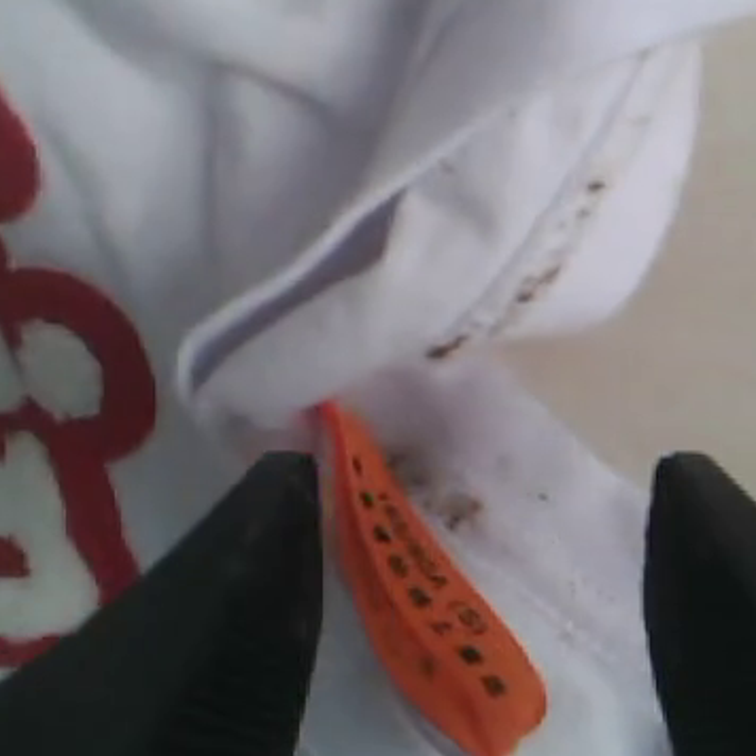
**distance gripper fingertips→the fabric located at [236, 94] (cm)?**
7.0

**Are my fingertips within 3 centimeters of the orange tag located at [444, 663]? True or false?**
true

